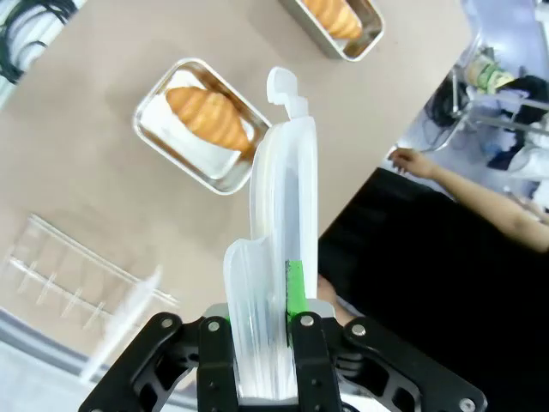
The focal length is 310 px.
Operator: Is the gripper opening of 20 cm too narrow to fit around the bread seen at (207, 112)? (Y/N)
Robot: N
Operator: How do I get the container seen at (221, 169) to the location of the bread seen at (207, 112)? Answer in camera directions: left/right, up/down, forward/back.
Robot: 0.8 cm to the left, 6.9 cm up, 8.3 cm back
